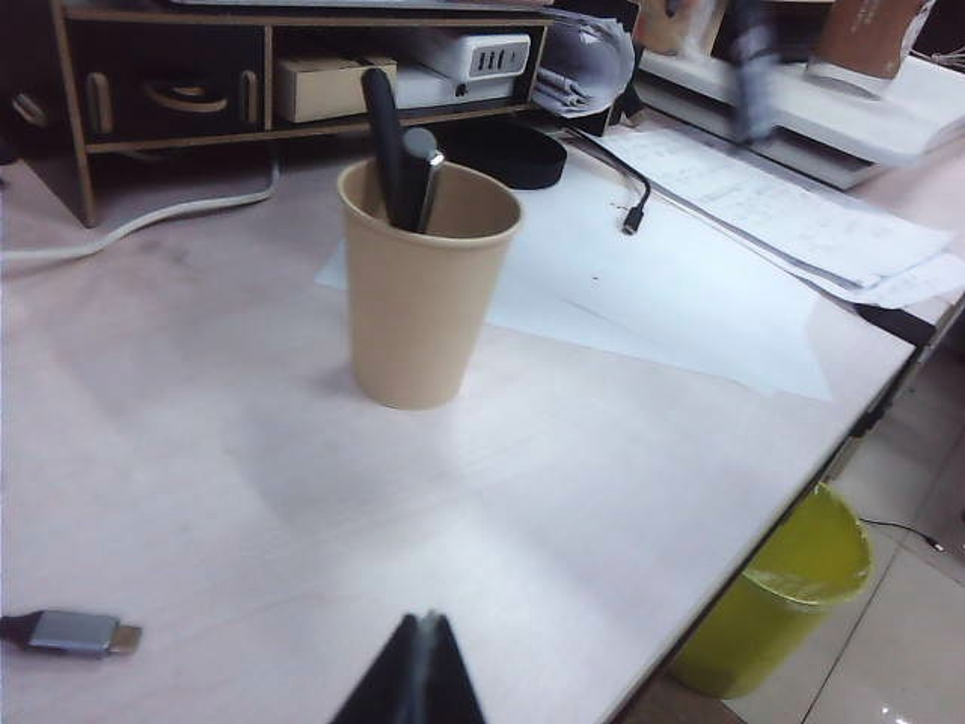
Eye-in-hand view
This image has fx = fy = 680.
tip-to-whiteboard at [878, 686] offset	Can't see any whiteboard
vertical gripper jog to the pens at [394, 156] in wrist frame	Up 25 mm
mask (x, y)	Not visible
